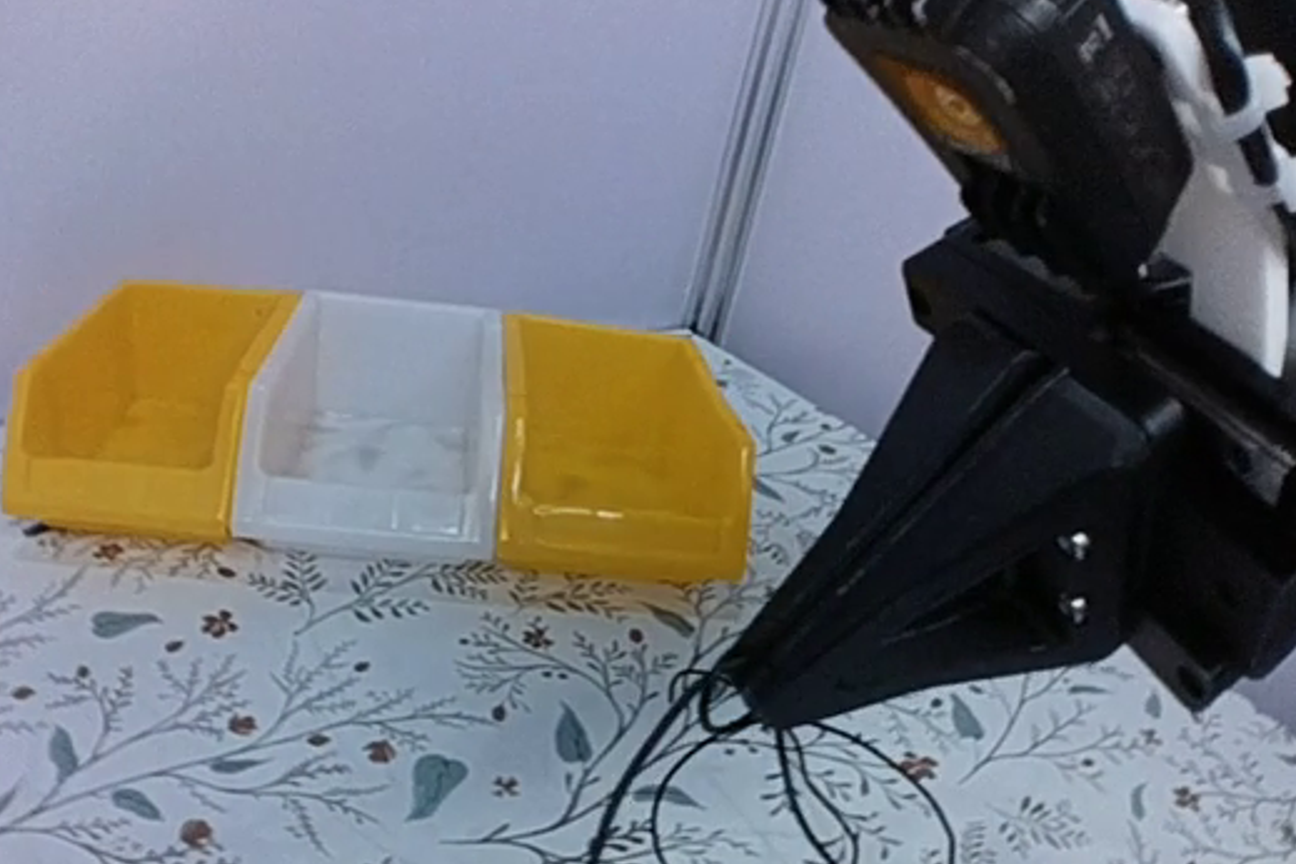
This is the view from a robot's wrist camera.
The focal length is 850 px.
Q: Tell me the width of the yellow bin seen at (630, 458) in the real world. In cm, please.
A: 11.8 cm wide.
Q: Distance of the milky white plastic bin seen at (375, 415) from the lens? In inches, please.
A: Estimated at 19.8 in.
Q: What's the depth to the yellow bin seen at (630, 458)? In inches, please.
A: Close to 20.9 in.
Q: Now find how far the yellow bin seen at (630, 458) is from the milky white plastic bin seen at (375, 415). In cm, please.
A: I get 16.1 cm.
